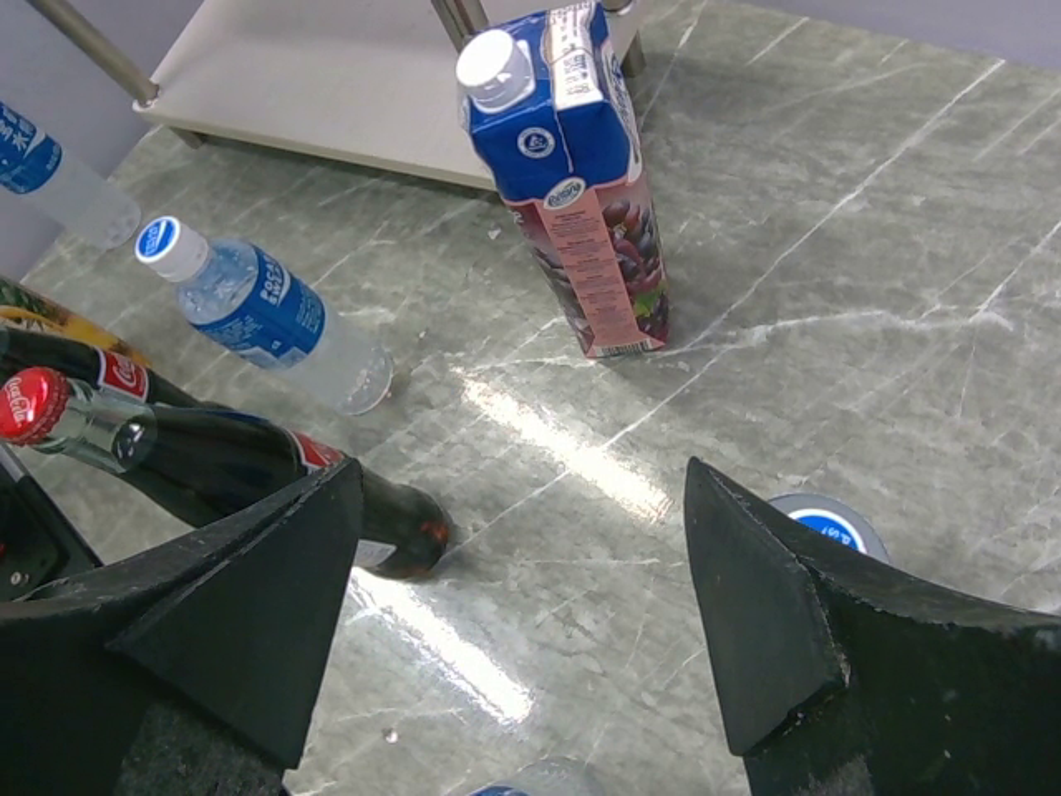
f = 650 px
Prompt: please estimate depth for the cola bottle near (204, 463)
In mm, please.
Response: About 276 mm from the camera.

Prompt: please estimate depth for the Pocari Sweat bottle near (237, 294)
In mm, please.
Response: About 380 mm from the camera.

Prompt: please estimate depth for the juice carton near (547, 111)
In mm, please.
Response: About 273 mm from the camera.

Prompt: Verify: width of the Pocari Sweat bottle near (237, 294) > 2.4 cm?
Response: yep

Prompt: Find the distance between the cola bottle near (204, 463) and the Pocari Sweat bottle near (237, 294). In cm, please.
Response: That's roughly 14.1 cm.

